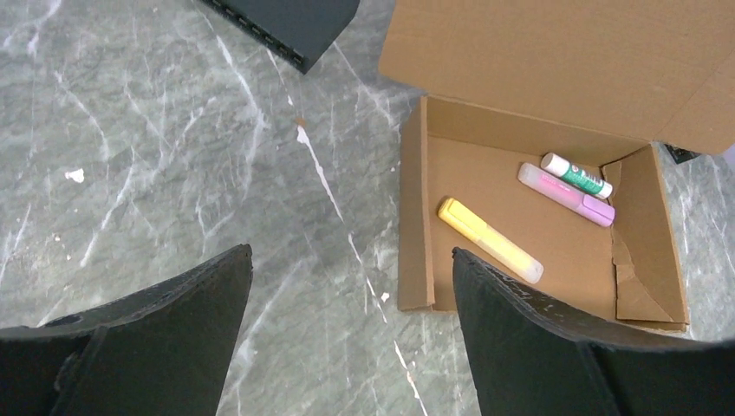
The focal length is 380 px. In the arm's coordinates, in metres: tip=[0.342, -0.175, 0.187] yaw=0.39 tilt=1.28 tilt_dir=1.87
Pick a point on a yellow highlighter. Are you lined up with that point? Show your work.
Yellow highlighter: at (455, 214)
Going straight down, the gripper lands at: (291, 305)
Offset right in the picture ≈ 0.140 m
Offset up in the picture ≈ 0.088 m
Picture right, in the arm's axes = (cos(yaw), sin(yaw)) = (cos(0.39), sin(0.39)) = (0.925, 0.380)
Picture up, in the arm's axes = (-sin(yaw), cos(yaw)) = (-0.380, 0.925)
Move = offset right × picture right + offset up × picture up = 0.140 × (0.925, 0.380) + 0.088 × (-0.380, 0.925) = (0.096, 0.135) m
New position = tip + move = (0.342, -0.175) + (0.096, 0.135) = (0.438, -0.040) m
Length of the move = √(0.096² + 0.135²) = 0.166 m
Lined up (within 0.02 m)? 0.166 ≥ 0.02, so no
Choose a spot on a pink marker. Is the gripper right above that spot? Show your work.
Pink marker: at (536, 179)
Going straight down, the gripper lands at: (291, 305)
Offset right in the picture ≈ 0.238 m
Offset up in the picture ≈ 0.138 m
Picture right, in the arm's axes = (cos(yaw), sin(yaw)) = (cos(0.39), sin(0.39)) = (0.925, 0.380)
Picture up, in the arm's axes = (-sin(yaw), cos(yaw)) = (-0.380, 0.925)
Move = offset right × picture right + offset up × picture up = 0.238 × (0.925, 0.380) + 0.138 × (-0.380, 0.925) = (0.168, 0.218) m
New position = tip + move = (0.342, -0.175) + (0.168, 0.218) = (0.510, 0.043) m
Length of the move = √(0.168² + 0.218²) = 0.275 m
Lined up (within 0.02 m)? 0.275 ≥ 0.02, so no
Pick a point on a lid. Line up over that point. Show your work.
Lid: at (611, 67)
Going straight down, the gripper lands at: (291, 305)
Offset right in the picture ≈ 0.234 m
Offset up in the picture ≈ 0.195 m
Picture right, in the arm's axes = (cos(yaw), sin(yaw)) = (cos(0.39), sin(0.39)) = (0.925, 0.380)
Picture up, in the arm's axes = (-sin(yaw), cos(yaw)) = (-0.380, 0.925)
Move = offset right × picture right + offset up × picture up = 0.234 × (0.925, 0.380) + 0.195 × (-0.380, 0.925) = (0.142, 0.269) m
New position = tip + move = (0.342, -0.175) + (0.142, 0.269) = (0.484, 0.094) m
Length of the move = √(0.142² + 0.269²) = 0.304 m
Already lined up (within 0.02 m)? 0.304 ≥ 0.02, so no
